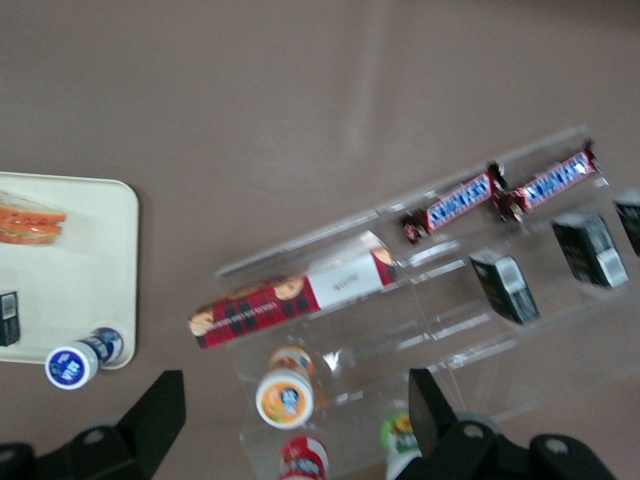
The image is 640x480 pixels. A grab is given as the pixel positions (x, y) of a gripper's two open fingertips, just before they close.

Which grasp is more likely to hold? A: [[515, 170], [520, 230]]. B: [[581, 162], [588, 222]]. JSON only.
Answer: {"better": "A", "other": "finger_hits_object"}

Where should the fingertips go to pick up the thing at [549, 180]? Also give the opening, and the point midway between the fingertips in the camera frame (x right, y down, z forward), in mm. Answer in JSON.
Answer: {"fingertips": [[486, 159], [500, 226]], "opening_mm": 90, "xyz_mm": [221, -62, 501]}

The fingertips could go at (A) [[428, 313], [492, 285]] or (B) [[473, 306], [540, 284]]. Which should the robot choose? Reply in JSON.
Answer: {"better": "B", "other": "finger_hits_object"}

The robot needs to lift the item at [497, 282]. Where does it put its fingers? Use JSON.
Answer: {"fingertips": [[476, 300], [533, 282]]}

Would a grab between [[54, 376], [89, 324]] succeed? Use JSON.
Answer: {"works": true}

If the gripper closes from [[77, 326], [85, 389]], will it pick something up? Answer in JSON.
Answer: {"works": true}

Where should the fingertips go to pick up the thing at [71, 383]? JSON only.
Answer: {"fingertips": [[66, 334], [99, 382]]}

